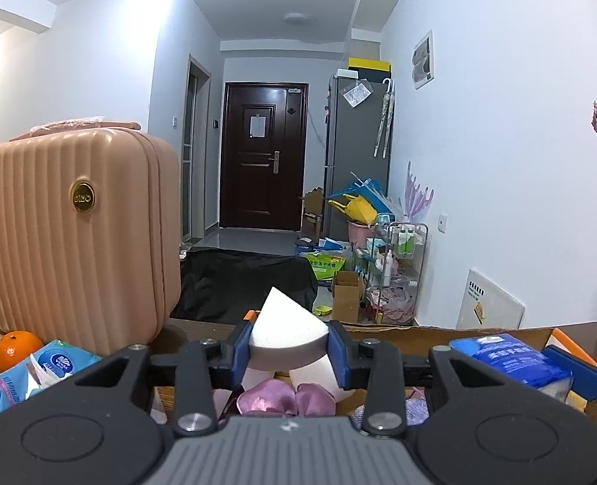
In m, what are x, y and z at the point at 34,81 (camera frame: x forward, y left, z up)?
(2.072, 2.545, 1.582)

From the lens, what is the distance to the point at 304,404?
17.7 cm

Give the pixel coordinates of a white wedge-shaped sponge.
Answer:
(284, 330)

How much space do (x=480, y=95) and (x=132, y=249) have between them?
1487 millimetres

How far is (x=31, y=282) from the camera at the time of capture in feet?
0.814

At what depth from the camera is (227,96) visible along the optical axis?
14.072 ft

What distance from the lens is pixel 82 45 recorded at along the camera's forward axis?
2.033 metres

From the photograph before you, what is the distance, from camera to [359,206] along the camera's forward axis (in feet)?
8.012

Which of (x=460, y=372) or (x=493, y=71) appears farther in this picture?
(x=493, y=71)

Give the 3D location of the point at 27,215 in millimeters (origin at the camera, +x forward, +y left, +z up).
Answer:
(233, 261, 27)

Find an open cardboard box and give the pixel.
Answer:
(379, 330)

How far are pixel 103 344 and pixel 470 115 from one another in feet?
5.251

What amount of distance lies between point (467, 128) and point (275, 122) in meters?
3.430

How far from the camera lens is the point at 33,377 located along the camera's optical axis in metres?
0.179

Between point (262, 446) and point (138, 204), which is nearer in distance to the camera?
point (262, 446)

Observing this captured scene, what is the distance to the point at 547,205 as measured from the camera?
0.797 metres

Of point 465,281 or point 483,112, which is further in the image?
point 465,281

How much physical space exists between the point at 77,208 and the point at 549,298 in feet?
3.633

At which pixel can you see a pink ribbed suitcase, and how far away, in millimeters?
[61,235], 239 millimeters

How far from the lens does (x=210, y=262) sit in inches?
44.32

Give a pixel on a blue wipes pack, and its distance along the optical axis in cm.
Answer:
(38, 372), 16.0 cm
